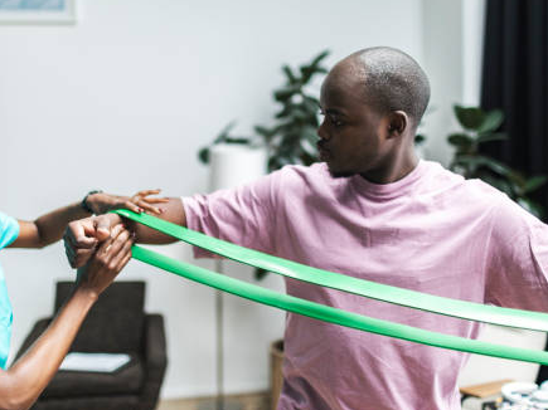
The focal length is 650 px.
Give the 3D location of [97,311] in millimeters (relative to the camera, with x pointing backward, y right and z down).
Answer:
(-3485, -947, 571)

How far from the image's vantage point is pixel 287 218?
1390 millimetres

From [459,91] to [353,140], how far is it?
2820mm

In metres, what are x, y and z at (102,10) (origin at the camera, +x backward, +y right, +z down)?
(-3.79, -1.00, -1.14)

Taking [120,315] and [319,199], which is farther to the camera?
[120,315]

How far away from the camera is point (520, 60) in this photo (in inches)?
141

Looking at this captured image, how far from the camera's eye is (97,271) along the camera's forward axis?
1.25 meters

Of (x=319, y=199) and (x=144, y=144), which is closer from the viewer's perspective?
(x=319, y=199)

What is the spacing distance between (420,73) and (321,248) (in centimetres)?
40

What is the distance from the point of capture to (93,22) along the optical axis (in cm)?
378

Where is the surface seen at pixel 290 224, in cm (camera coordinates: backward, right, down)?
(-138, 3, 4)

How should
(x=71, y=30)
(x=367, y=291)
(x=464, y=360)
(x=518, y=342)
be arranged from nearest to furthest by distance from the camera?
(x=367, y=291) < (x=464, y=360) < (x=518, y=342) < (x=71, y=30)

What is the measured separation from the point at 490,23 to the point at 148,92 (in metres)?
2.00

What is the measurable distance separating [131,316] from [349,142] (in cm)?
254

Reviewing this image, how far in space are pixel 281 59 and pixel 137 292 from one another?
5.51ft

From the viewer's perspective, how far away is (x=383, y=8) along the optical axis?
13.9 ft

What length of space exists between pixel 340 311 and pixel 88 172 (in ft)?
9.70

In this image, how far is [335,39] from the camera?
4.16 m

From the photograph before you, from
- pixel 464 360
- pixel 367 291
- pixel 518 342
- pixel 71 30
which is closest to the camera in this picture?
pixel 367 291

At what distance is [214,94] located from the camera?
4.01 metres

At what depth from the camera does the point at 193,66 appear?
3.95m

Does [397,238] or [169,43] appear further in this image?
[169,43]

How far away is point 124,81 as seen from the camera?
3.86 m
